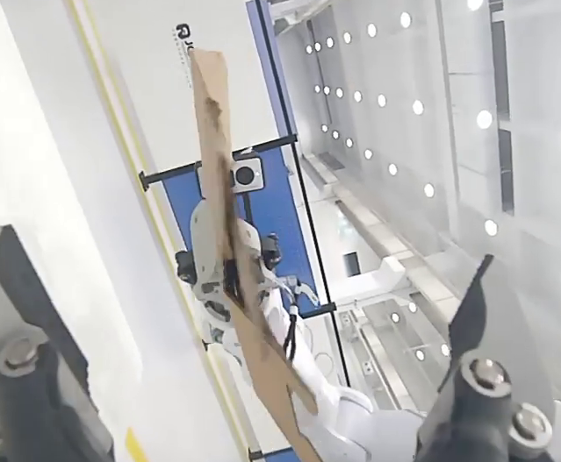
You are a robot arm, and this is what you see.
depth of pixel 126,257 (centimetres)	237
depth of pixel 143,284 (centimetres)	255
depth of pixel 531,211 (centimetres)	498
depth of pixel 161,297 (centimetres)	282
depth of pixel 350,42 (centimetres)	720
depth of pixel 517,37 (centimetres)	454
